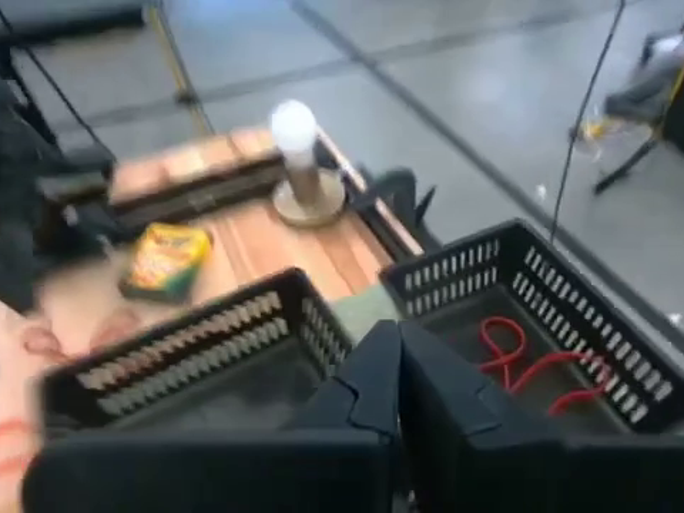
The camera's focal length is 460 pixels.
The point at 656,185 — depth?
77.5 inches

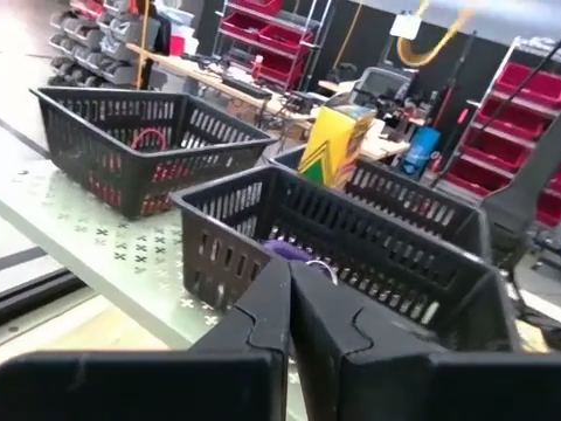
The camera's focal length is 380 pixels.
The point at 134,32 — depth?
96.8 inches

